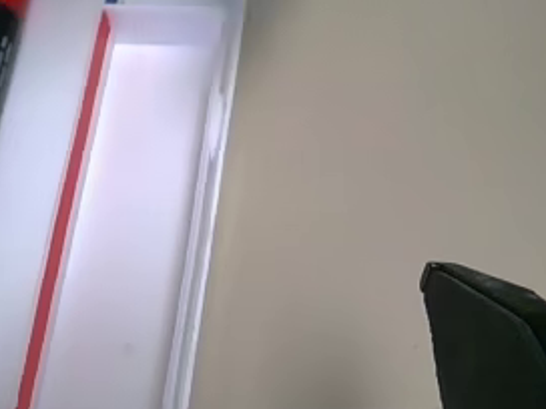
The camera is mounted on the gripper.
At what distance from the camera does the spot at pixel [109, 347] appear?
[A] 19 centimeters
[B] 13 centimeters
Answer:
A
What is the distance between the camera and the spot at pixel [540, 279]?
[A] 20 centimeters
[B] 14 centimeters
Answer:
A
Could you check which is nearer to the camera, the spot at pixel [15, 239] or the spot at pixel [65, 3]?
[A] the spot at pixel [65, 3]
[B] the spot at pixel [15, 239]
Answer:
B
Tell me the distance from the viewpoint to the spot at pixel [241, 173].
[A] 22 centimeters
[B] 12 centimeters
[C] 7 centimeters
[D] 4 centimeters
Answer:
A
